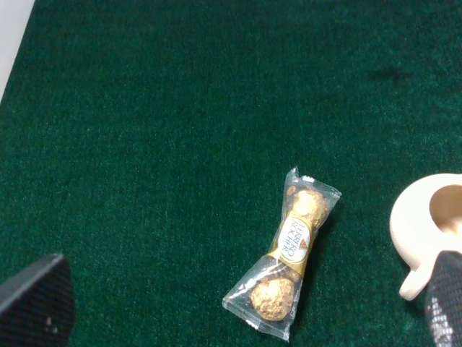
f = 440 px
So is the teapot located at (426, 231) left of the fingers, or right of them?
Right
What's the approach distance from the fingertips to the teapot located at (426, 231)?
181 millimetres
